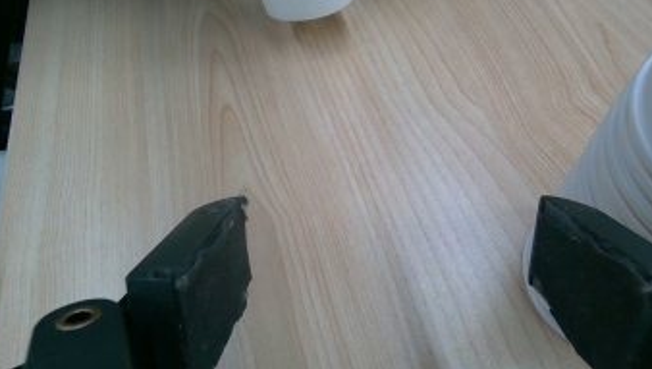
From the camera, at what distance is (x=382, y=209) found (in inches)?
7.75

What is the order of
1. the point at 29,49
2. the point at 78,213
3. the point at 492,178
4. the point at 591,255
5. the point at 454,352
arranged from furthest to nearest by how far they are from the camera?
the point at 29,49, the point at 78,213, the point at 492,178, the point at 454,352, the point at 591,255

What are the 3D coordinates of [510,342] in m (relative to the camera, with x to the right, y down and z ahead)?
(0.073, 0.062, 0.158)

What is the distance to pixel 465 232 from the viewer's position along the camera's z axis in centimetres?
18.5

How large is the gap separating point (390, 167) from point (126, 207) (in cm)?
13.4

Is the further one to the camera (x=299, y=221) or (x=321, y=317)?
(x=299, y=221)

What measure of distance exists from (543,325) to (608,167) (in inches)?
3.24

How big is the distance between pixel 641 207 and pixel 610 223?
2.0cm

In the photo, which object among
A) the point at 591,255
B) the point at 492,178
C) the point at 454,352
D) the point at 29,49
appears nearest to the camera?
the point at 591,255

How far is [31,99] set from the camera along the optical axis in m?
0.270

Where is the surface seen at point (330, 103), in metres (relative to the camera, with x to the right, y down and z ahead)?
(0.003, -0.045, 0.236)

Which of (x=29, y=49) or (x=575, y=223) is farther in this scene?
(x=29, y=49)

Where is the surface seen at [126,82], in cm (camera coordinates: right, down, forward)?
(-12.1, -6.2, 26.7)

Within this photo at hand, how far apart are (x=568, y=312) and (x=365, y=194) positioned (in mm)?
127

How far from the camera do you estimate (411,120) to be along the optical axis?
0.730 feet

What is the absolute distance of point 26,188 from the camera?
0.768ft

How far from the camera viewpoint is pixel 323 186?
20.8cm

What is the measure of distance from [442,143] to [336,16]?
0.393ft

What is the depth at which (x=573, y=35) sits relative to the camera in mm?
239

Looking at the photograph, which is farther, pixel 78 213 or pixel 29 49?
pixel 29 49

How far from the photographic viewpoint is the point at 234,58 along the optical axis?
10.45 inches

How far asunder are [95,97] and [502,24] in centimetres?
25.1

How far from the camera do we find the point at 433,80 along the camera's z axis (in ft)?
0.772
